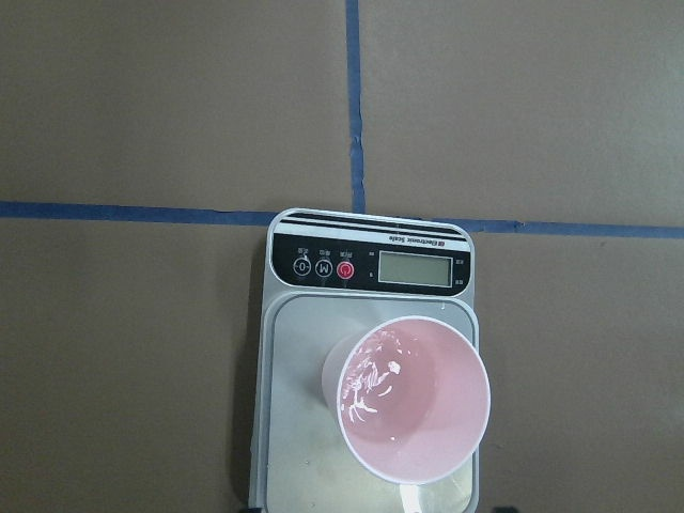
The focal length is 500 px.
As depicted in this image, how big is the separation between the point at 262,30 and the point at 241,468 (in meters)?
0.30

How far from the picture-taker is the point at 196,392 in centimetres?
32.0

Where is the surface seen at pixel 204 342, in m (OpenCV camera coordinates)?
(-0.090, 0.054, 0.324)

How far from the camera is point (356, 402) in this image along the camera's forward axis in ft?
1.00

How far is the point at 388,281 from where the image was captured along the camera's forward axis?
1.115 feet

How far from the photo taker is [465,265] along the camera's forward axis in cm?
35.5

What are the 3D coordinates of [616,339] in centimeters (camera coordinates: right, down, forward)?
(22.2, 6.5, 40.3)

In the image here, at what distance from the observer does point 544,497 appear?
14.70 inches

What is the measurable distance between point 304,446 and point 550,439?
19.9 centimetres

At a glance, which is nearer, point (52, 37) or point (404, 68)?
point (52, 37)

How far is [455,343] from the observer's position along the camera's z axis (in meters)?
0.25

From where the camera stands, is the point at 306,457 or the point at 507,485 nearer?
the point at 306,457

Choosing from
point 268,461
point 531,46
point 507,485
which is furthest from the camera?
point 531,46

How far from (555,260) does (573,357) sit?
78mm

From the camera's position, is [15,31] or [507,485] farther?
[507,485]

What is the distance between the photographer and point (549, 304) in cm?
39.1

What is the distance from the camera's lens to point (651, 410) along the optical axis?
0.41 metres

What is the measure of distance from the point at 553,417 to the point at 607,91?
276mm

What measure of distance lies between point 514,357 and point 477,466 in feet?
0.29

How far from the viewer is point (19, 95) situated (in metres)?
0.31

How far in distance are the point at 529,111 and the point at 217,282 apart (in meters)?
0.28

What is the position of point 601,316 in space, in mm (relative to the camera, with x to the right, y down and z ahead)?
(209, 46, 401)

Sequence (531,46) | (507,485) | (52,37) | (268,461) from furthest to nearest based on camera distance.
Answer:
1. (531,46)
2. (507,485)
3. (52,37)
4. (268,461)
